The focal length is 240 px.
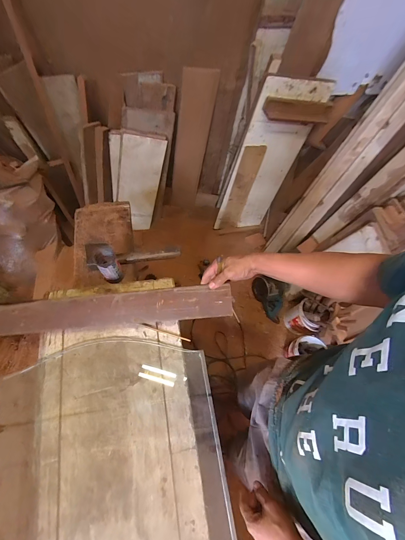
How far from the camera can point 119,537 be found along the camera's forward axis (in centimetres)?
42.7

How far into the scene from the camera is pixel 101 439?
0.51 m

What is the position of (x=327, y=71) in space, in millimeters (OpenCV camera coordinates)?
(626, -1000, 1518)

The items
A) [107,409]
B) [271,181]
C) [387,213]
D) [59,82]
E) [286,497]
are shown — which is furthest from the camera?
[271,181]

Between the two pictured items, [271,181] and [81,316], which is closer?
[81,316]

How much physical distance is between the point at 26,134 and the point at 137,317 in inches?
48.16

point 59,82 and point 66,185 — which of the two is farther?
point 66,185

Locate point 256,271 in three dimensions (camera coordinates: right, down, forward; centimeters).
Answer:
(12.1, 1.3, 60.1)

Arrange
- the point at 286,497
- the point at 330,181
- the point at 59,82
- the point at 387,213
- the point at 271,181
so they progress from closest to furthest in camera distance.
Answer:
the point at 286,497
the point at 59,82
the point at 387,213
the point at 330,181
the point at 271,181

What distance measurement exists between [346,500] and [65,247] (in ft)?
3.96

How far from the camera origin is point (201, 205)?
6.414 feet

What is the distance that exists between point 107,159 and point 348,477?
4.883ft

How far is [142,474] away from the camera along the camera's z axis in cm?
48.8

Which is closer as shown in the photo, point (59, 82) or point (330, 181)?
point (59, 82)

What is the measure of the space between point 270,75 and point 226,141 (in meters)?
0.44

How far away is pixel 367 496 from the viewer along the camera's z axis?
204 millimetres

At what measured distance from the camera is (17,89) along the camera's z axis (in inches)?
42.97

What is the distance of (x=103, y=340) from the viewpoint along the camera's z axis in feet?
2.06

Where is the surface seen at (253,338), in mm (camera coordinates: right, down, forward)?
(297, 445, 1483)

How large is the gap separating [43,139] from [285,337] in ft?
5.72

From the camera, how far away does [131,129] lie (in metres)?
1.34

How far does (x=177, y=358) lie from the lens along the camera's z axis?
63.1cm

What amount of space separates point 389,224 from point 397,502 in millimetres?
1302
